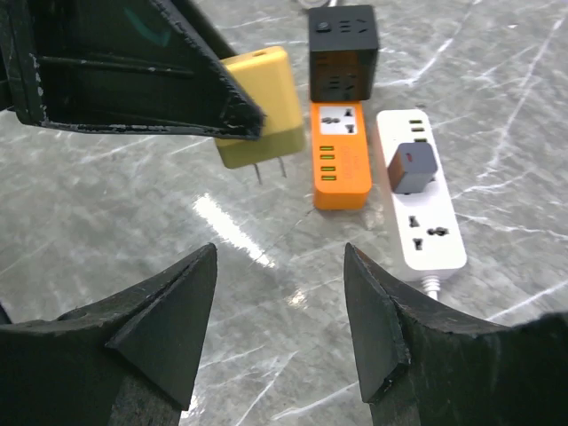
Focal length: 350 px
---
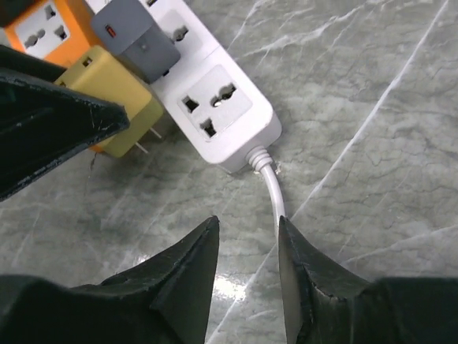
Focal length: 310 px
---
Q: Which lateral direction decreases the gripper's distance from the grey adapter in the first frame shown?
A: right
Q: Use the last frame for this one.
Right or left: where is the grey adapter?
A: left
